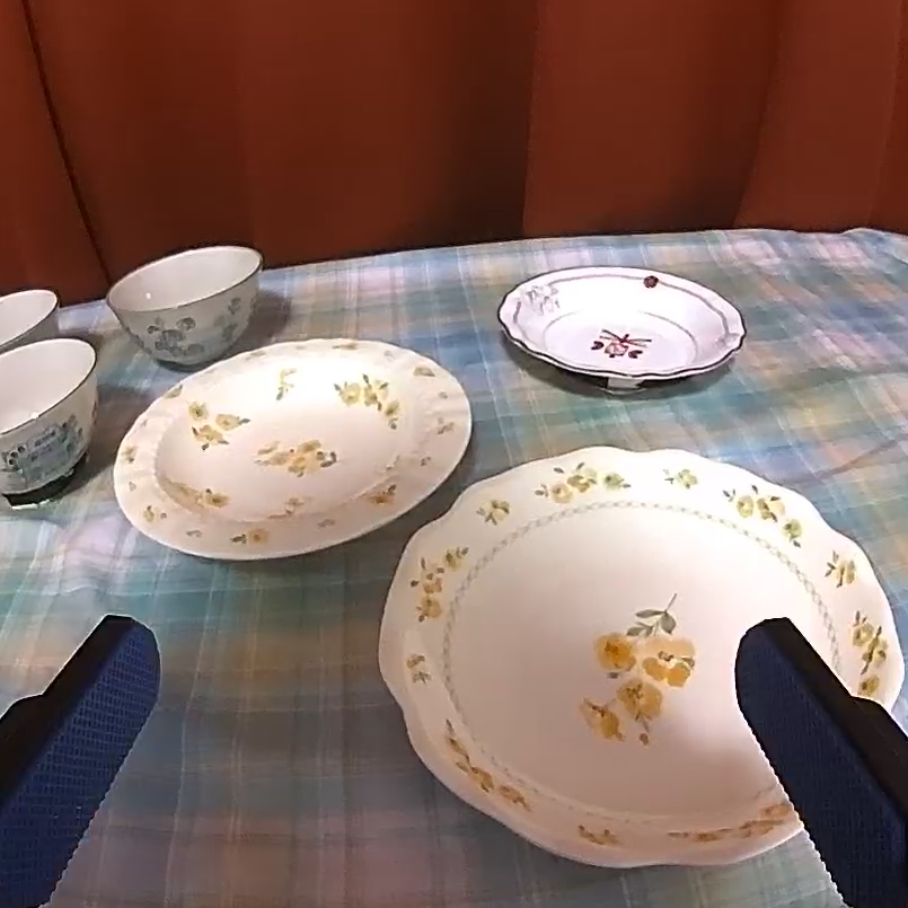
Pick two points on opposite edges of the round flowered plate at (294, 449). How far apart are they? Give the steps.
True span ≈ 20.5 cm
Edge pixels: (113, 493), (468, 404)
Span in the image = sqrt((468 - 113)^2 + (493 - 404)^2) = 366 px
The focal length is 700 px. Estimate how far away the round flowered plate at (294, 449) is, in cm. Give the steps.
Depth = focal length * true span / span in the image = 700 * 20.5 / 366 = 39.2 cm
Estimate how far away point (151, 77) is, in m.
0.529
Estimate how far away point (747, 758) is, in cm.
22.7
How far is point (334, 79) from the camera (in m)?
0.564
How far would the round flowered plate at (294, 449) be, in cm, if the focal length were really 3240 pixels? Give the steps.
Depth = focal length * true span / span in the image = 3240 * 20.5 / 366 = 181.5 cm
